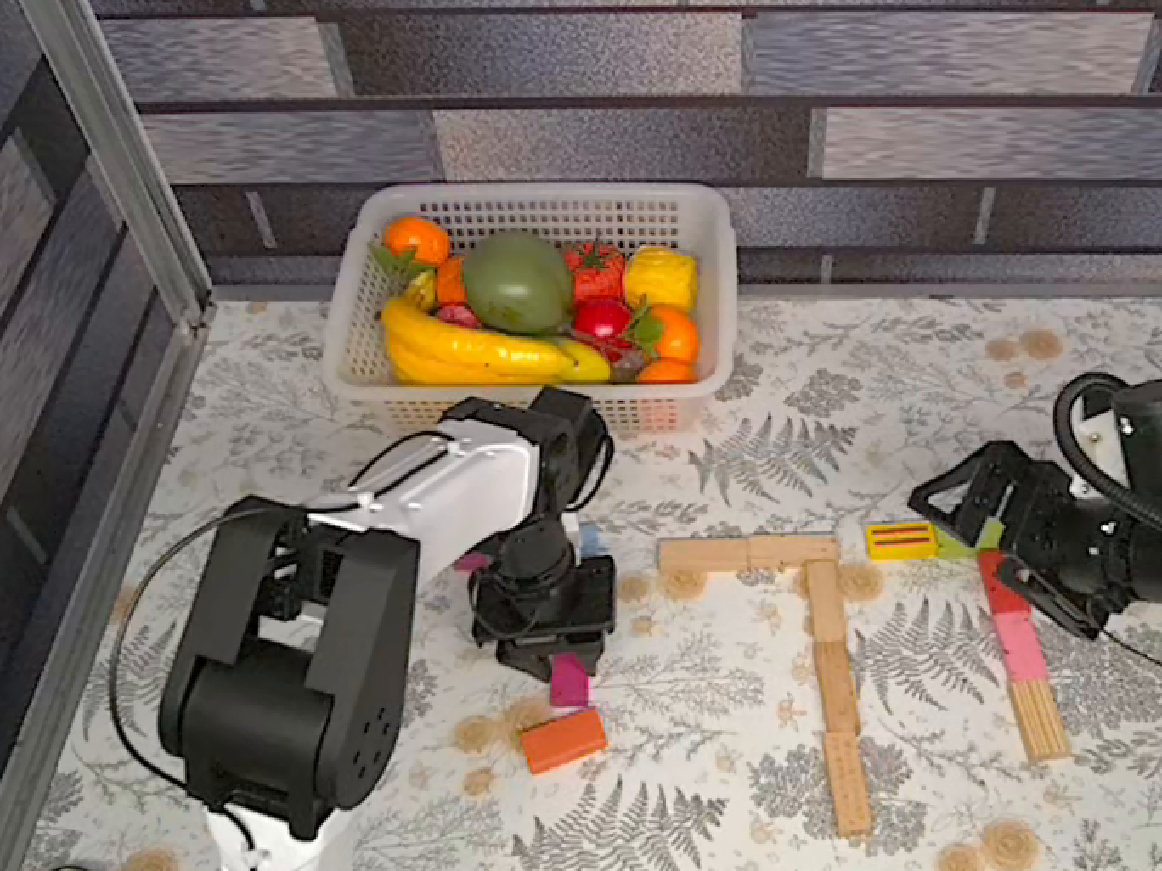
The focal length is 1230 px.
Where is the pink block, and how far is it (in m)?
(1023, 657), 0.974 m
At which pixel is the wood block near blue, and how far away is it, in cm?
(824, 583), 101.7 cm
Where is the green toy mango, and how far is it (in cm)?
(518, 284), 110.3 cm
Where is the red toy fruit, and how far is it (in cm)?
(603, 275), 116.6 cm
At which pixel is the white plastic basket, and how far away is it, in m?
(699, 218), 1.171 m
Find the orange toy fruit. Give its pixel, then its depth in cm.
(423, 236), 115.1 cm
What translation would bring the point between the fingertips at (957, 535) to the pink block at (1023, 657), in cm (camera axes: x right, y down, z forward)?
7.9, 11.1, 14.0
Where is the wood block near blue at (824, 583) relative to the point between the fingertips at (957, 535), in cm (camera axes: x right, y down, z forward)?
-7.4, 5.9, 18.4
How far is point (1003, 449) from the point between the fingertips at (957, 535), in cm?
10.8
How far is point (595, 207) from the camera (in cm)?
118.9
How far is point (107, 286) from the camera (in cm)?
113.0
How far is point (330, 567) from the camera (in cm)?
58.5
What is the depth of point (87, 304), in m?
1.097
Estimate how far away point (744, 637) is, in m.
0.997
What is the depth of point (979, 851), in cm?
88.5
